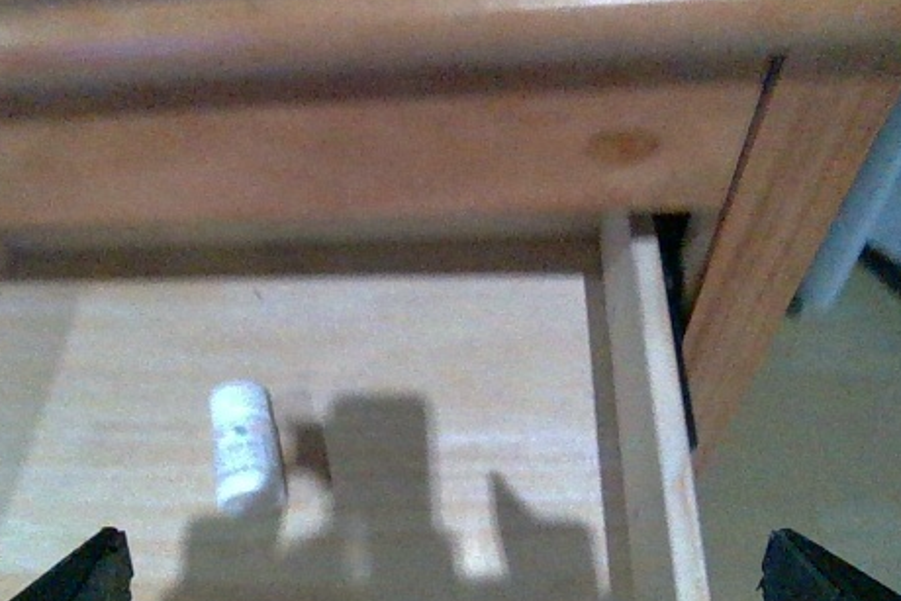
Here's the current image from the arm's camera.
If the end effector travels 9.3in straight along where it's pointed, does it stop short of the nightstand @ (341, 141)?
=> No
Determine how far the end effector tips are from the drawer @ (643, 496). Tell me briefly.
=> The drawer @ (643, 496) lies roughly 8.1in from the fingertips.
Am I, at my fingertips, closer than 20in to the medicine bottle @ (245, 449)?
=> Yes
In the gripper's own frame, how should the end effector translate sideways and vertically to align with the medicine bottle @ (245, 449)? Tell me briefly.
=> You'd move 2.5in left and 4.5in down.
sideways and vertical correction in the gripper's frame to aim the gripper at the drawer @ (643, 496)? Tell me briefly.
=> The gripper should go 3.5in right and 4.3in down.
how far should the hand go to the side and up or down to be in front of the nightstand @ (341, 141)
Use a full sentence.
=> Before approaching the nightstand @ (341, 141), the arm must first move 0.8in left and 0.6in up.
